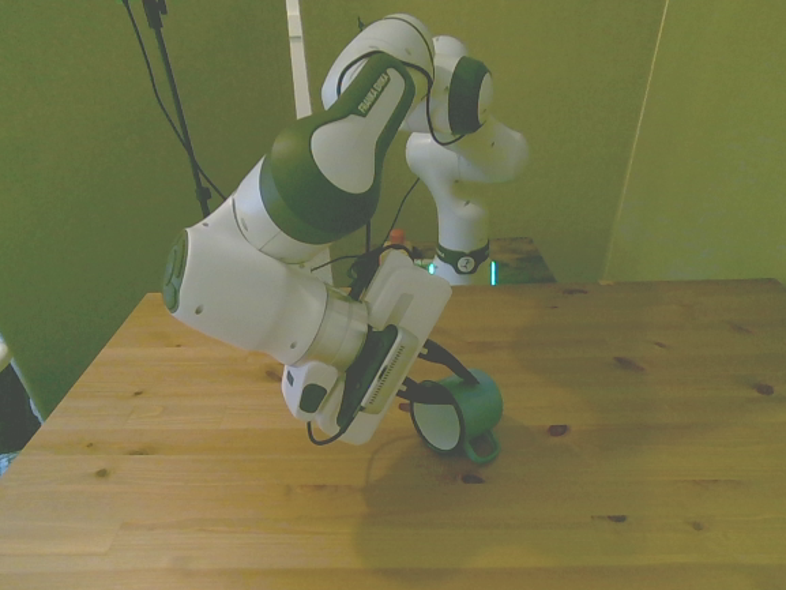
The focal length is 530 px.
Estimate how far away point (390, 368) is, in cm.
54.7
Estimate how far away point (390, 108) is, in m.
0.509
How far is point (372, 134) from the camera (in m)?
0.473
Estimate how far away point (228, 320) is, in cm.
44.0
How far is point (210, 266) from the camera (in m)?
0.427
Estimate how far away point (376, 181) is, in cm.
44.8
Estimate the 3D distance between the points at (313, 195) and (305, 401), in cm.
19.9
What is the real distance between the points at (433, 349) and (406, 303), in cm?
6.9
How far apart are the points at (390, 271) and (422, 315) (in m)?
0.059
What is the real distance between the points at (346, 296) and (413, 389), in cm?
13.8
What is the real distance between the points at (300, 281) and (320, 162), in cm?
11.4
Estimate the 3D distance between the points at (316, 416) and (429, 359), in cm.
13.5
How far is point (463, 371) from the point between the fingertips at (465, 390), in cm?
3.6
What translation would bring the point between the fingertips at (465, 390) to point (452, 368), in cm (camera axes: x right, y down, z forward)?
-1.9, -2.8, -3.3
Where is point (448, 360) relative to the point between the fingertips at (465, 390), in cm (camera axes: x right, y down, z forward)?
-2.4, -3.7, -3.9
